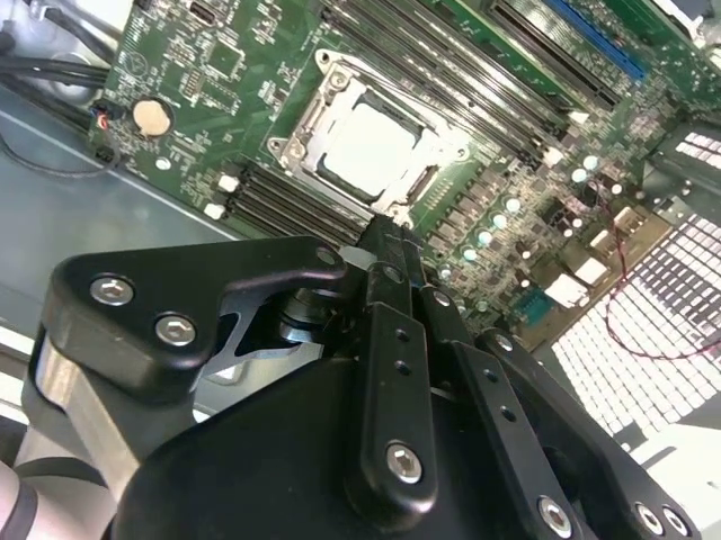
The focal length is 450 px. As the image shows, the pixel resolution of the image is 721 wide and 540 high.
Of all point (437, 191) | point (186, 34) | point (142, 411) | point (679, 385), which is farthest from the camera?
point (437, 191)

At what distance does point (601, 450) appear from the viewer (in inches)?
3.45

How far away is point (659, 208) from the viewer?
0.831ft

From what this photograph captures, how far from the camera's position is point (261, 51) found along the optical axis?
23.8cm

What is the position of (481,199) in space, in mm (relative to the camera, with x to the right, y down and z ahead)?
(76, -42, 277)

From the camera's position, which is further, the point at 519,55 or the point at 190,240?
the point at 190,240

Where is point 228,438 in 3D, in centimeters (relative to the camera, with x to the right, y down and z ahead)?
(-1.8, 2.4, 6.2)

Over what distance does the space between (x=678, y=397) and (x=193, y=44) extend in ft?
0.974

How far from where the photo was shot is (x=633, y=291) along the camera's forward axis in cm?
25.1

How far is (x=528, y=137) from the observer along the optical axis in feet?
0.837

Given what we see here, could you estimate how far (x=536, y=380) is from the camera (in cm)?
10.5

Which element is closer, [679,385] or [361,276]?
[361,276]

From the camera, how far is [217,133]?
25.9 centimetres

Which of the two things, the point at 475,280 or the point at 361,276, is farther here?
the point at 475,280

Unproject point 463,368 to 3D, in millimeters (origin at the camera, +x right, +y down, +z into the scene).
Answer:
(22, 21, 92)

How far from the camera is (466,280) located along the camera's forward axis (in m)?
0.306

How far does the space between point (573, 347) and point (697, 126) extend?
140mm

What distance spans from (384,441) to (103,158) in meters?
0.265

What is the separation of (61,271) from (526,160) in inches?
9.61

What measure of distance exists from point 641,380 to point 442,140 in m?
0.164

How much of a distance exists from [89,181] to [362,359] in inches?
9.01

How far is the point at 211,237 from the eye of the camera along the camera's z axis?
27.1 centimetres

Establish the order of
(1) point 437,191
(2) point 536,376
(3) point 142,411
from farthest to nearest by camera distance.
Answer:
1. (1) point 437,191
2. (2) point 536,376
3. (3) point 142,411
